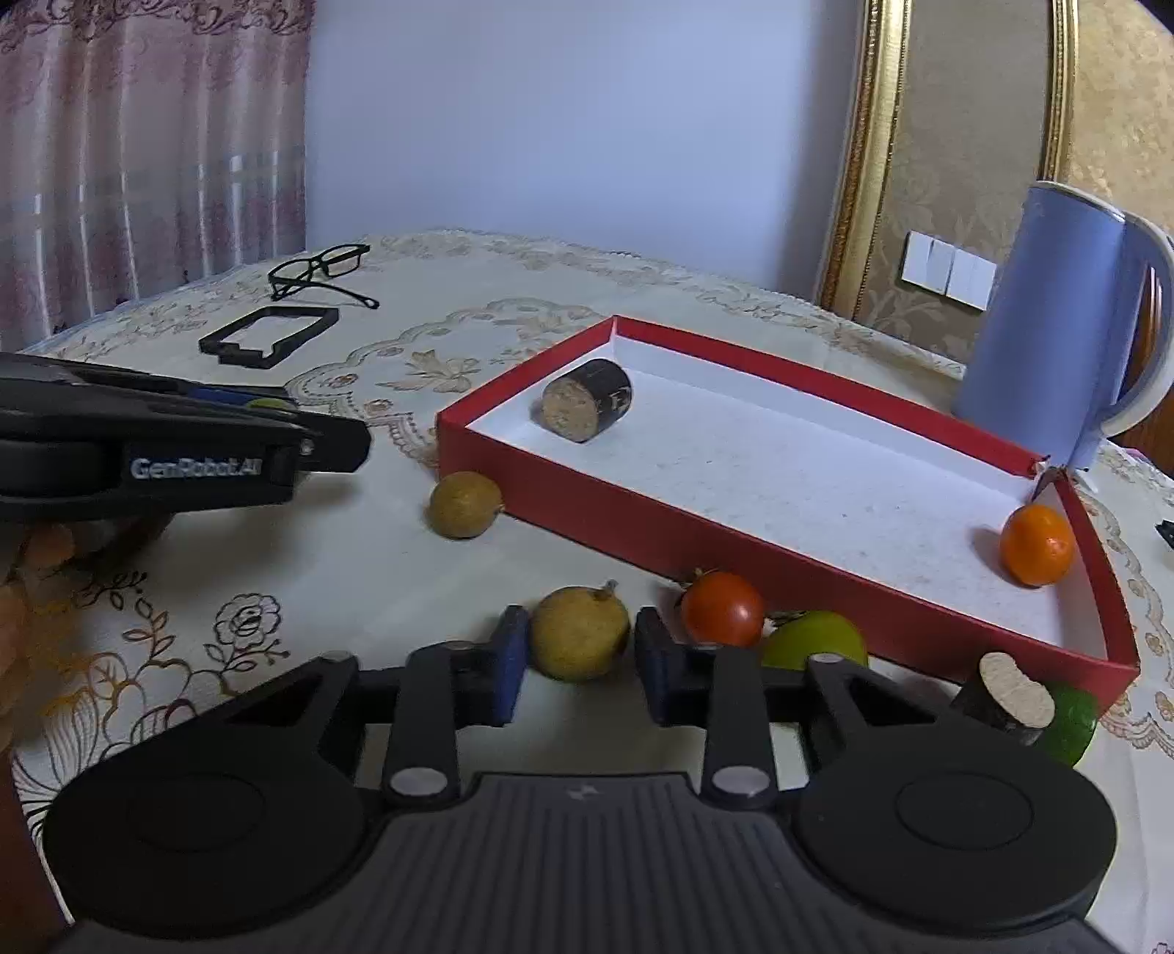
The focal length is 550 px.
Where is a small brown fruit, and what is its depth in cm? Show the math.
Position in the image: (467, 501)
Opposite edges: (428, 504), (502, 504)
Apparent size = 502 − 428 = 74 px
Real size ≈ 2.9 cm
Distance = focal length × real size ÷ apparent size = 550 × 2.9 ÷ 74 = 21.6 cm
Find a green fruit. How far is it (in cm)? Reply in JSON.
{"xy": [821, 630], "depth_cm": 14.5}
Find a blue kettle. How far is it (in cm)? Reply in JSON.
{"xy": [1045, 372], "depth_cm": 29.7}
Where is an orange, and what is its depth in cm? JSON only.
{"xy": [1037, 544], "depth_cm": 19.9}
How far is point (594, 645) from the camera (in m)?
0.140
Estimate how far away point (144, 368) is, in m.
0.324
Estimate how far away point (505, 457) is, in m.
0.210
